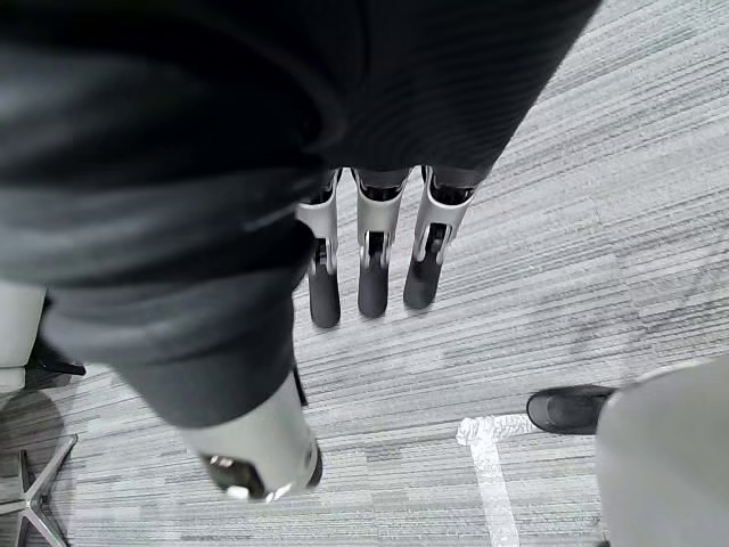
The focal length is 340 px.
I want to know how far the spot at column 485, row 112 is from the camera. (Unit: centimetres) 6.2 centimetres
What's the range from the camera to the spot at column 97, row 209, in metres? 0.039 metres
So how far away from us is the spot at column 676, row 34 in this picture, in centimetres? 46.8 centimetres
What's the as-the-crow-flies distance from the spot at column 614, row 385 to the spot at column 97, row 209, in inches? 23.0 inches
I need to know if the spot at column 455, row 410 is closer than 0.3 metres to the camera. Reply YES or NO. NO
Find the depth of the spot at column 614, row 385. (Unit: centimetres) 46.1 centimetres
